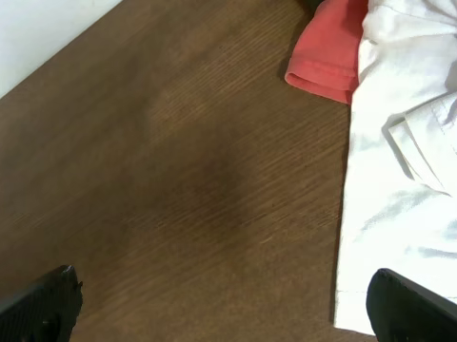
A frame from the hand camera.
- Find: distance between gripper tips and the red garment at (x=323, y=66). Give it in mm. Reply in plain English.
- From the end effector fingertips to the red garment at (x=323, y=66) it is 163 millimeters.
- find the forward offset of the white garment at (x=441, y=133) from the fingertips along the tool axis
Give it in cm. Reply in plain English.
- The fingertips would come level with the white garment at (x=441, y=133) after a forward move of 8.7 centimeters.
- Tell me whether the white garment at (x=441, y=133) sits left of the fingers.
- no
